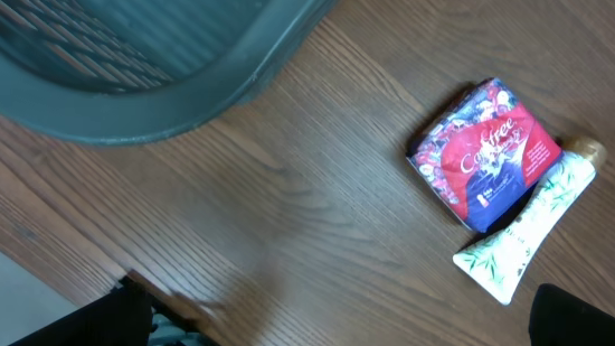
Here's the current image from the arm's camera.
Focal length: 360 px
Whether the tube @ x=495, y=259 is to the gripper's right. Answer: Yes.
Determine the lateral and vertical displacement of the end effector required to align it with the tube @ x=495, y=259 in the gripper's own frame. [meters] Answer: Go 0.18 m right and 0.19 m down.
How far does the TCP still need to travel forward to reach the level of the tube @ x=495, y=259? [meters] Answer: It's 0.25 m.
